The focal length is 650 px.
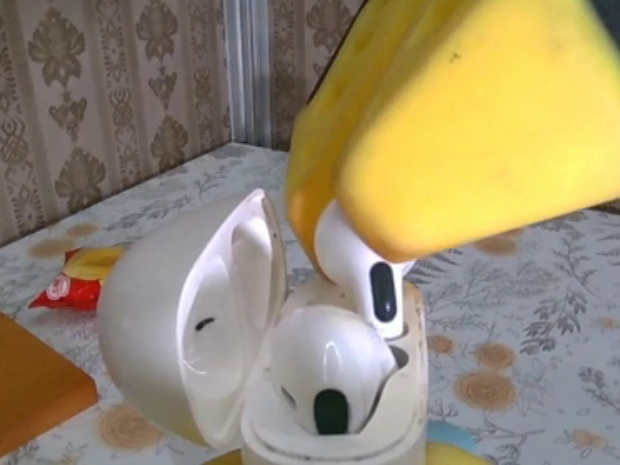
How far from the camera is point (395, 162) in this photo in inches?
3.09

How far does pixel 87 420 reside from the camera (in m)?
0.393

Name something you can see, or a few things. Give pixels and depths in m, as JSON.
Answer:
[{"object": "earbud", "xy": [360, 274], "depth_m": 0.083}]

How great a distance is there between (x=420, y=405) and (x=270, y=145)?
2.865ft

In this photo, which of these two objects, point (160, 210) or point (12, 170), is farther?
point (160, 210)

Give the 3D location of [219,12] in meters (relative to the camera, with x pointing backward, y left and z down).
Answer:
(-0.834, 0.115, -0.279)

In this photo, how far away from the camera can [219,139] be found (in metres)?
0.888

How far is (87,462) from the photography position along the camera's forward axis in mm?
362

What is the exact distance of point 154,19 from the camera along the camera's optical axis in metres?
0.738

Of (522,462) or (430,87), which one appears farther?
(522,462)

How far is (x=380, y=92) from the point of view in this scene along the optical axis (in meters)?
0.085

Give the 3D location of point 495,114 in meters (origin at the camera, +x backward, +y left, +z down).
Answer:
(-0.075, -0.022, -0.014)

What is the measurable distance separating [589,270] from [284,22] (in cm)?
50.3

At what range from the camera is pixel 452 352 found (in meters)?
0.454

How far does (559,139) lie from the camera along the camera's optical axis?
75 millimetres

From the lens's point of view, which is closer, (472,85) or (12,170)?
(472,85)

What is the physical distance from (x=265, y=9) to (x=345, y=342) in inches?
32.94

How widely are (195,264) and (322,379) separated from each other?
0.018m
